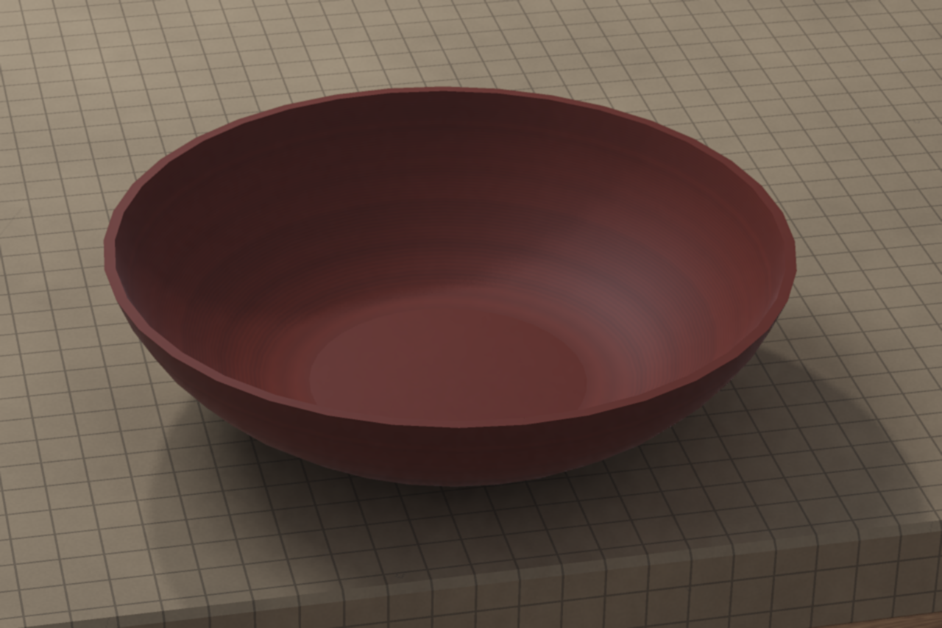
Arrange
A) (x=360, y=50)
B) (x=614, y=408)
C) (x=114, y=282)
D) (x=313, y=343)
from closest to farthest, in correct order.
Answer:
(x=614, y=408), (x=114, y=282), (x=313, y=343), (x=360, y=50)

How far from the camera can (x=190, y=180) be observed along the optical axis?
873 millimetres

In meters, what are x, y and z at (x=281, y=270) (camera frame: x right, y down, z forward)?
(-0.054, -0.012, 0.884)

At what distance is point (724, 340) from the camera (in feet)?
2.744

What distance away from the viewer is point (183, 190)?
87.1 cm

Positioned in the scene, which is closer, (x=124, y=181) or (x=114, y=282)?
(x=114, y=282)

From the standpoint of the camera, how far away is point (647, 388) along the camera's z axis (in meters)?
0.843

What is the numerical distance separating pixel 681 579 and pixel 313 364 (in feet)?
0.423

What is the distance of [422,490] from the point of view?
2.667 ft

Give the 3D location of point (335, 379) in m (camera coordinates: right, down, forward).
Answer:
(-0.037, 0.018, 0.852)

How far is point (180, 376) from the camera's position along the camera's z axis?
78.5 cm

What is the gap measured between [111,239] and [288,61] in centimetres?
21.6

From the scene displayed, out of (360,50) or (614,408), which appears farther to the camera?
(360,50)

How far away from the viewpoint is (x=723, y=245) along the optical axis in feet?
2.837

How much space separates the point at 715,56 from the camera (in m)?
1.040

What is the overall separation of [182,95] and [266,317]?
0.159 m

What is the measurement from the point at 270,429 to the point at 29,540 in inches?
2.78

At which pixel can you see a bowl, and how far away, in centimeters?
[449,279], 89.7 centimeters
